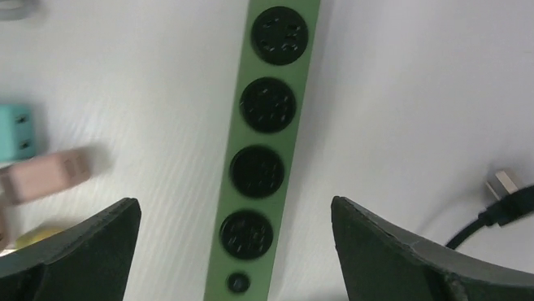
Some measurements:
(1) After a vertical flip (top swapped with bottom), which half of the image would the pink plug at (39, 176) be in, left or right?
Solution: left
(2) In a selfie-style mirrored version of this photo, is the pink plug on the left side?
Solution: no
